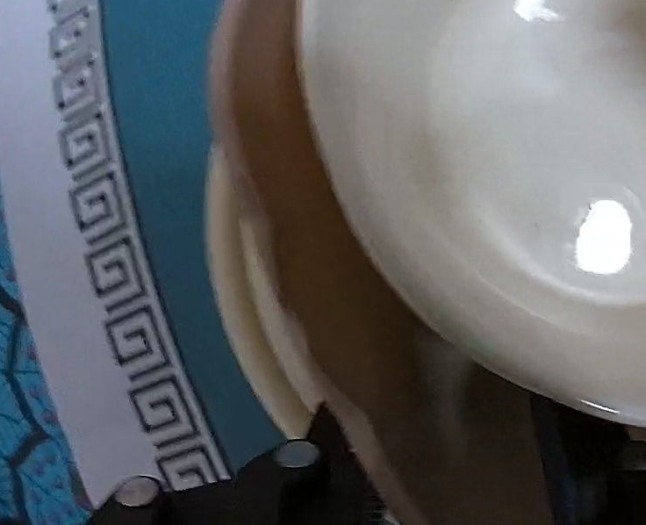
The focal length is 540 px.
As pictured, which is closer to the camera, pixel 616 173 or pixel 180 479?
pixel 616 173

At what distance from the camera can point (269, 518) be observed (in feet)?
0.217

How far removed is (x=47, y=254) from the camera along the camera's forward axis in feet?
0.584

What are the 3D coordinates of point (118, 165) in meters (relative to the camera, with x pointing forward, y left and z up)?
(0.177, 0.072, 0.032)

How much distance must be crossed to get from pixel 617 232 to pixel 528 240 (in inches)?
0.83

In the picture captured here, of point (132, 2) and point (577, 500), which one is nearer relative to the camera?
point (577, 500)

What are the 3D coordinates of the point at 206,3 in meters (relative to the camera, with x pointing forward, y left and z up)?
(0.177, 0.047, 0.090)

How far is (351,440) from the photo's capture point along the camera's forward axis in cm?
8.3

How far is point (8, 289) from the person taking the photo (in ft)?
0.595

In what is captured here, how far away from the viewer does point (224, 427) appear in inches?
6.44

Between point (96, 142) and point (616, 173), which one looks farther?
point (96, 142)

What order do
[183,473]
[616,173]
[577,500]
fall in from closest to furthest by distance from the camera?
[577,500] → [616,173] → [183,473]

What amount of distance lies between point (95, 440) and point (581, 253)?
0.163 meters

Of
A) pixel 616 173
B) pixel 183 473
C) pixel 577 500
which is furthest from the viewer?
pixel 183 473

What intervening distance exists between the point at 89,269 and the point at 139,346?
3.2 centimetres

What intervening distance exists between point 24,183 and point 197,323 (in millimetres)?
90

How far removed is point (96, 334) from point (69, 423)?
35 millimetres

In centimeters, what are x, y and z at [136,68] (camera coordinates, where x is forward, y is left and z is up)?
(17.9, 7.1, 6.6)

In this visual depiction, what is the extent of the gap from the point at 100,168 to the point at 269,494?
14.3 cm

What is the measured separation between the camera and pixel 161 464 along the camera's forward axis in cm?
16.5

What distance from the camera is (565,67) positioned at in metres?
0.111

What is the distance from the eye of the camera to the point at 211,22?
0.577ft

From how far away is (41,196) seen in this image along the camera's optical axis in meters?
0.180
